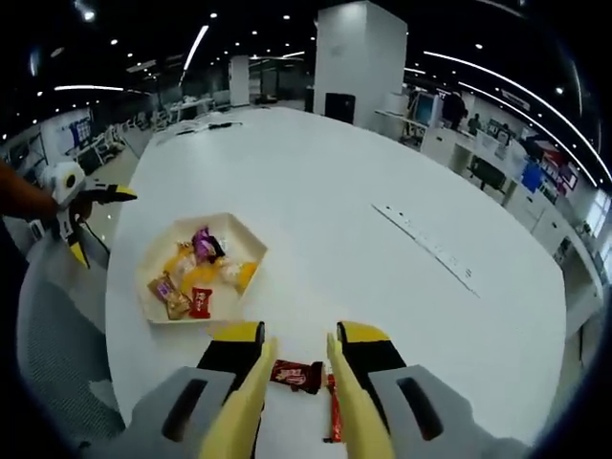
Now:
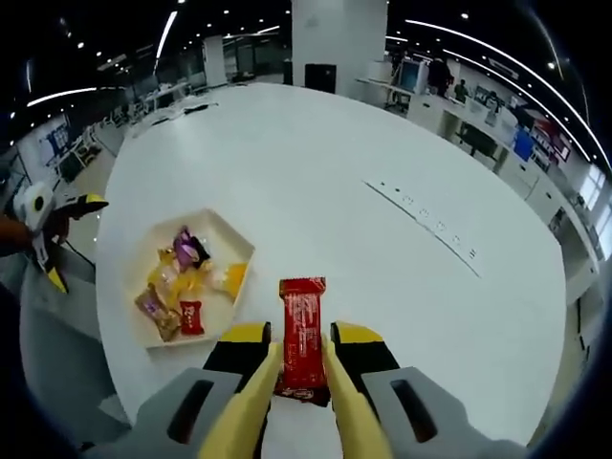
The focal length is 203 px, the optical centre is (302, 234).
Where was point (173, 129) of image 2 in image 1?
[197, 141]
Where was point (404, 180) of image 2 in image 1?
[408, 205]
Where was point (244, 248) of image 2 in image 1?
[257, 248]
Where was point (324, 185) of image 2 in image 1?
[334, 205]
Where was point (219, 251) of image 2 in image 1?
[234, 250]
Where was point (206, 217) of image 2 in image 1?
[226, 220]
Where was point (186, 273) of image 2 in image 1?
[202, 265]
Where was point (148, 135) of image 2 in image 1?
[173, 143]
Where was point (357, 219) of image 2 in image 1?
[361, 236]
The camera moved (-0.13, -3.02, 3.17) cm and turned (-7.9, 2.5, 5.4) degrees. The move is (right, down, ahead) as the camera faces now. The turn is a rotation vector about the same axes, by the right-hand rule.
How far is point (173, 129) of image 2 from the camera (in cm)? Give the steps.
Match in image 1: (197, 141)
Lens distortion: too large to triangulate
Depth ≈ 67.7 cm
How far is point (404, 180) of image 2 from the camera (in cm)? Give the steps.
Match in image 1: (408, 205)
Lens distortion: too large to triangulate
Depth ≈ 40.5 cm
